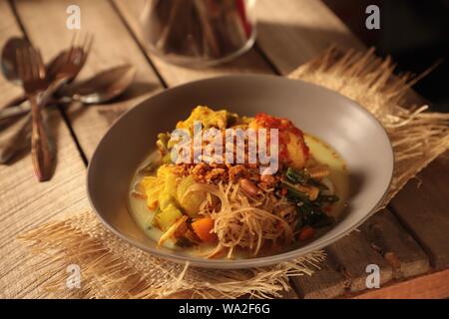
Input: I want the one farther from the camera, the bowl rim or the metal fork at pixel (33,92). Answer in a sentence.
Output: I'd go with the metal fork.
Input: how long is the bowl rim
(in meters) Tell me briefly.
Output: Approximately 0.211 meters.
